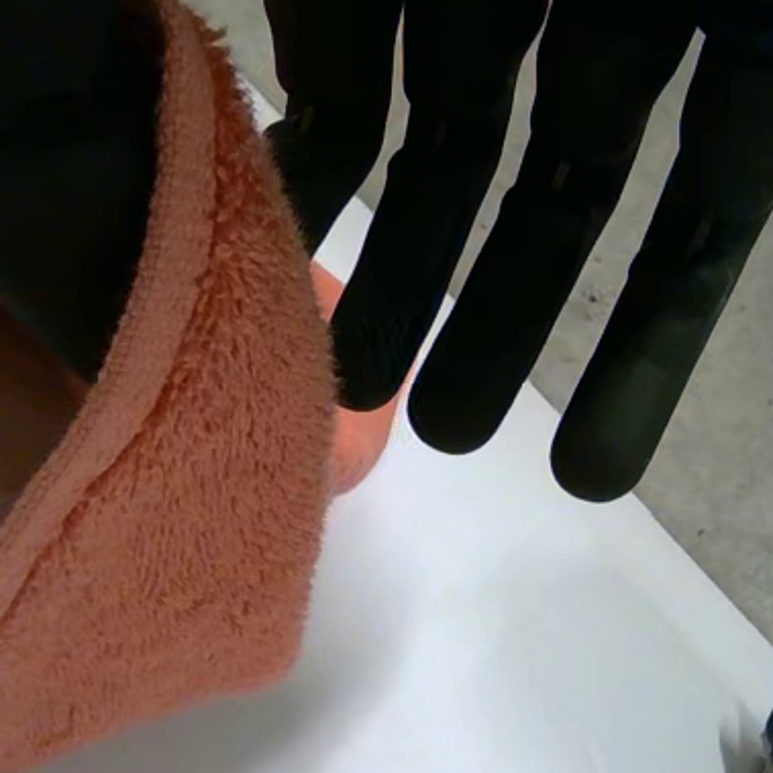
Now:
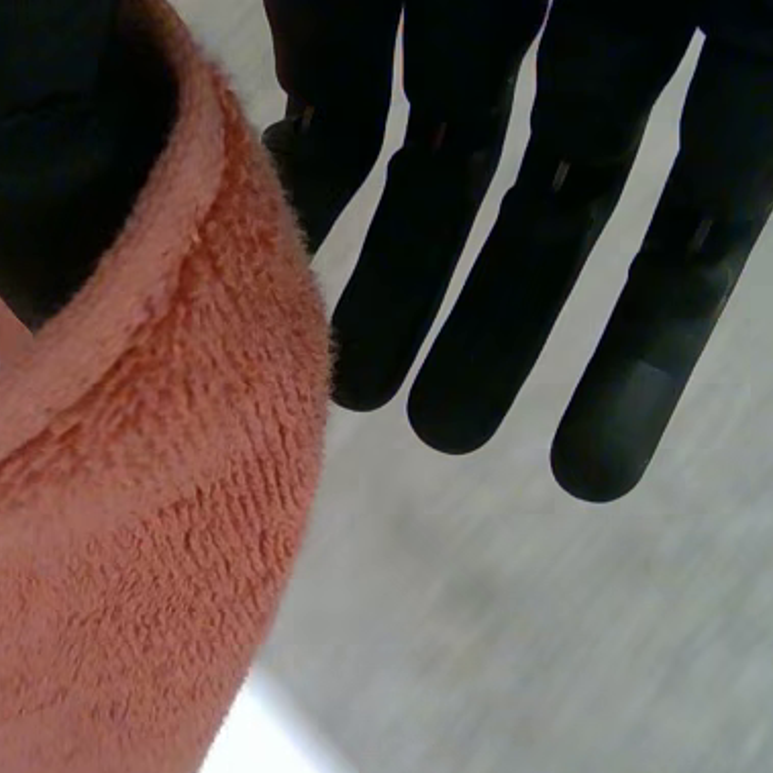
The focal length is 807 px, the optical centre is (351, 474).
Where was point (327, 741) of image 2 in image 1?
[698, 556]
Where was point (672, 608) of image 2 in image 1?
out of view
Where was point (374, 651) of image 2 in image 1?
[750, 471]
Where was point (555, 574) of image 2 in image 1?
out of view
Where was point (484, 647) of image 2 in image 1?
out of view
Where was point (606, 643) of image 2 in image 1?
out of view
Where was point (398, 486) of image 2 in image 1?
out of view
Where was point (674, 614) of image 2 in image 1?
out of view
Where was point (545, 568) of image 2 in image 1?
out of view
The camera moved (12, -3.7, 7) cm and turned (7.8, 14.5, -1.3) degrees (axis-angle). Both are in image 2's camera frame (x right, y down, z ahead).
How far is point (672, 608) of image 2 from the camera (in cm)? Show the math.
Match in image 1: out of view, so can't triangulate
Depth ≈ 52.4 cm
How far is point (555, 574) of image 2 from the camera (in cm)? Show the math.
Match in image 1: out of view, so can't triangulate
Depth ≈ 53.6 cm
